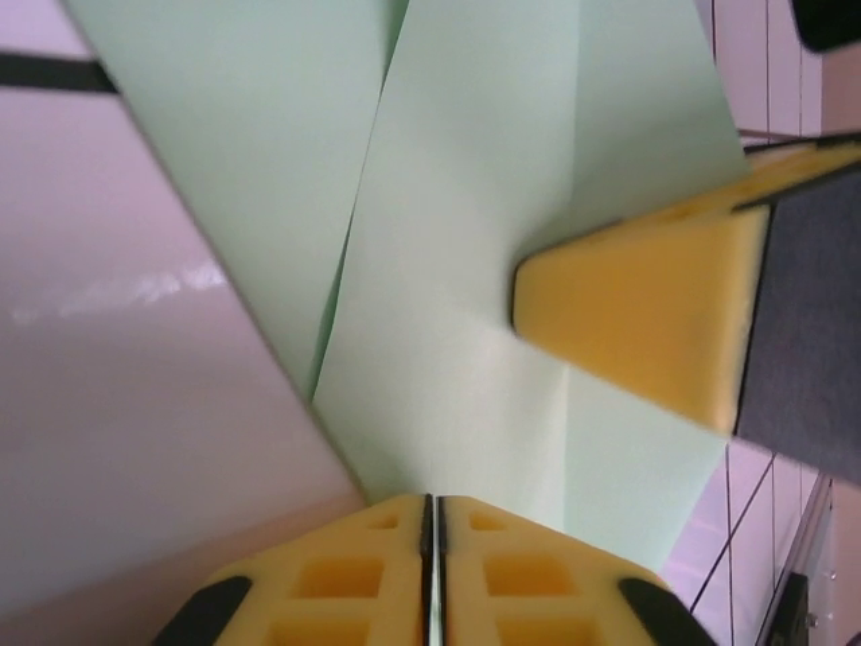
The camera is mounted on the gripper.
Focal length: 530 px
[INFO] lateral and vertical fingertip move to the green paper at pixel (518,137): 1.9 cm to the right, then 5.7 cm up
[INFO] the green paper at pixel (518,137) ahead of fingertips along the gripper's pointing direction: 5.8 cm
